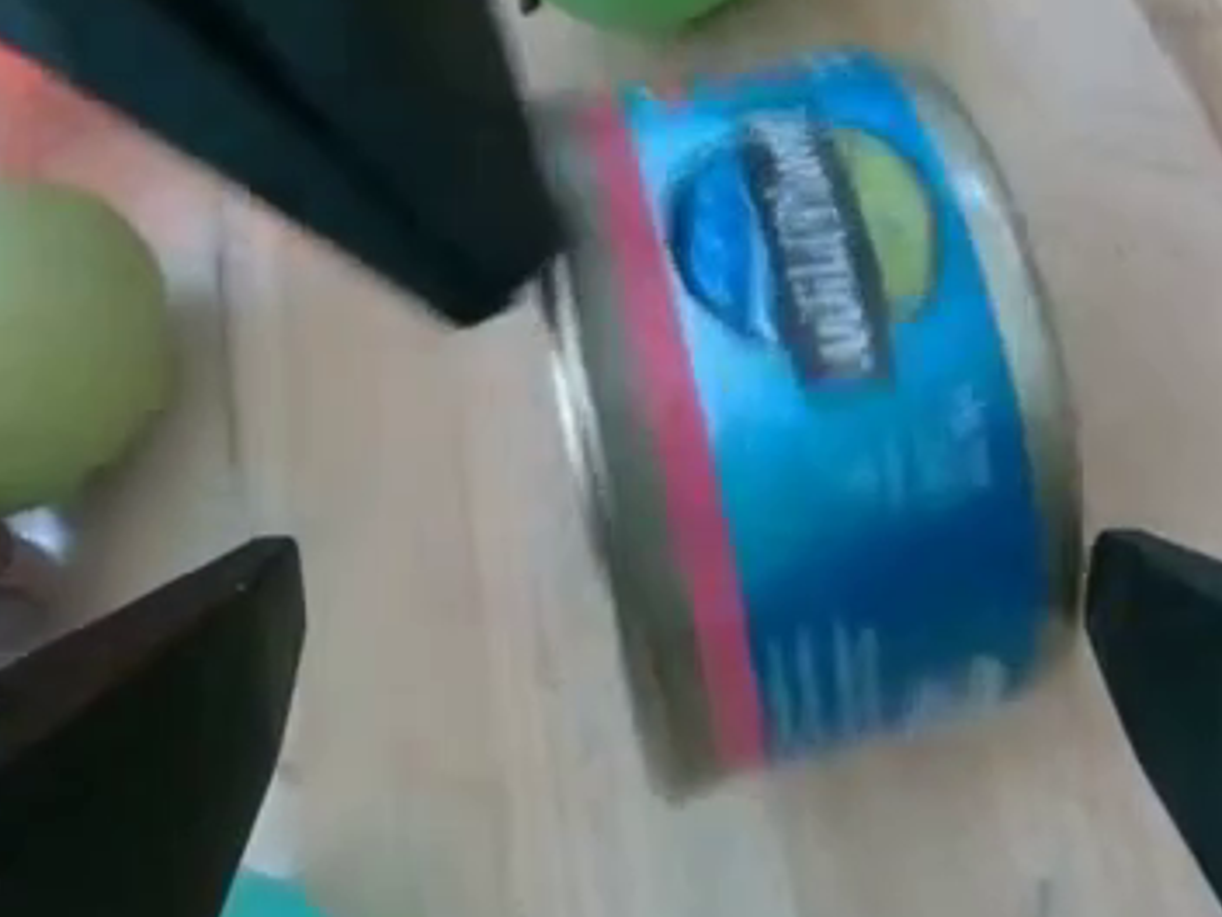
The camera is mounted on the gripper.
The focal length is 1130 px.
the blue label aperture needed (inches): 1.1
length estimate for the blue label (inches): 2.6
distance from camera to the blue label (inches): 4.0
